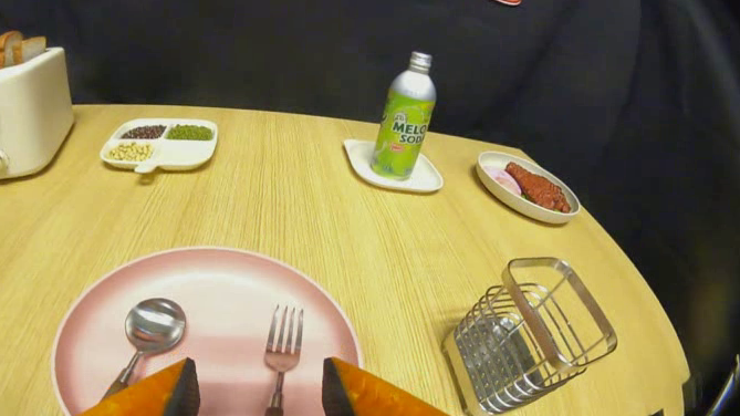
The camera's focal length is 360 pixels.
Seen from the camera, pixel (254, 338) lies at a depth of 23 centimetres.
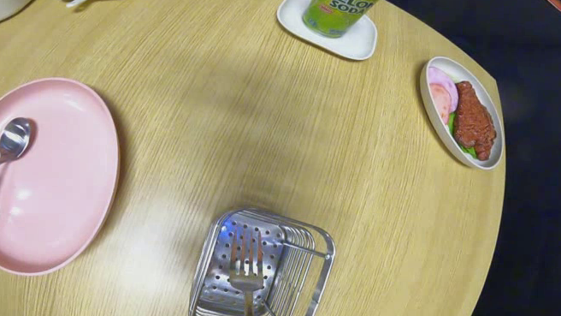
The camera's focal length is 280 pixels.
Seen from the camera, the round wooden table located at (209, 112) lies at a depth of 27 centimetres.
